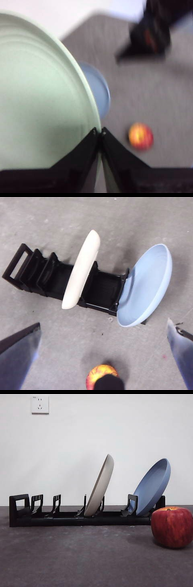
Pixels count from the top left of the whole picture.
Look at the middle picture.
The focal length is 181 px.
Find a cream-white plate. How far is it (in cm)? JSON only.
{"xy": [82, 269], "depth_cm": 34.6}
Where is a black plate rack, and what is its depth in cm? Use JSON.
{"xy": [43, 274], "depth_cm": 50.9}
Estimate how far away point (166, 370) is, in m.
0.416
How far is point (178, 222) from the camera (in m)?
0.572
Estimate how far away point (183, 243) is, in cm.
54.0
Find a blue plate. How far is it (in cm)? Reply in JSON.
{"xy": [145, 286], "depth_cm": 43.3}
